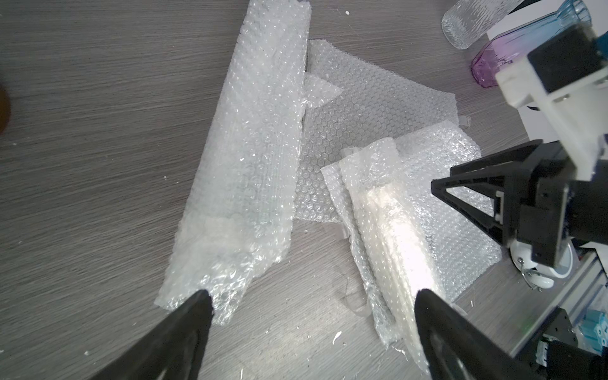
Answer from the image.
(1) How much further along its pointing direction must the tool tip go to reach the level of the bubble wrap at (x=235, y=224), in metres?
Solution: 0.065 metres.
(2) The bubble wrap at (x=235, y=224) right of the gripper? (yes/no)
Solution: No.
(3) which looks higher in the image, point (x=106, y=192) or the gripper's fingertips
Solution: Point (x=106, y=192).
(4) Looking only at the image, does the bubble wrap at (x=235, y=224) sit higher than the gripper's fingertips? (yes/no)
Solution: Yes.
